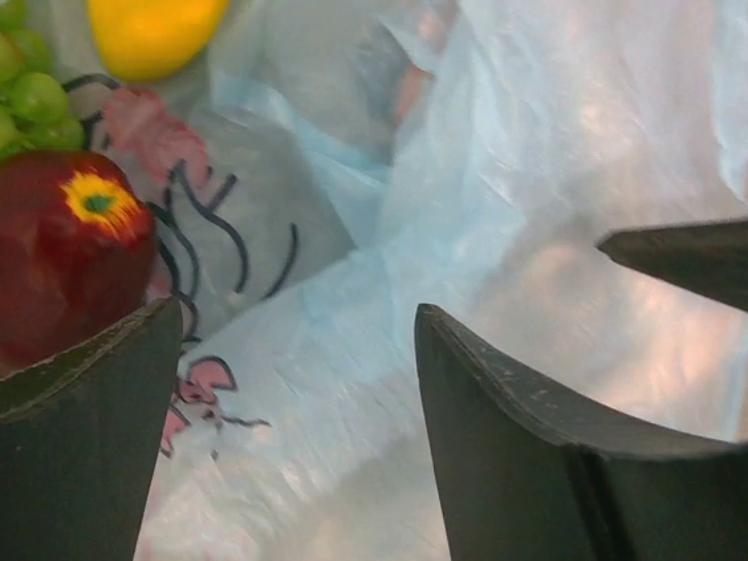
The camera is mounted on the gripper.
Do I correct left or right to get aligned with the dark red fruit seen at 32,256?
left
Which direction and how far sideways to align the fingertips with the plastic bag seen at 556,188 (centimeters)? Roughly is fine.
10 cm to the right
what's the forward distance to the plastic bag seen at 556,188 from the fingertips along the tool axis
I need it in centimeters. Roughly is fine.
approximately 7 cm
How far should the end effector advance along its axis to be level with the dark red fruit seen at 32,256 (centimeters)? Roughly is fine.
approximately 2 cm
